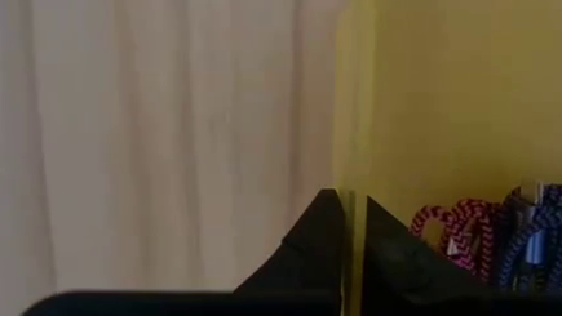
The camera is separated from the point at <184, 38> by 5.5 inches.
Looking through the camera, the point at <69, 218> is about 6.0 inches away.
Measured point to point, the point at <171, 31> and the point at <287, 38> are 1.5 inches apart.
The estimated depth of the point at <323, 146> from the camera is 5.7 inches.
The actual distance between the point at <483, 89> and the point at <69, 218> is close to 5.7 inches.
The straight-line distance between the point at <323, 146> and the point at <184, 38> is 2.3 inches.
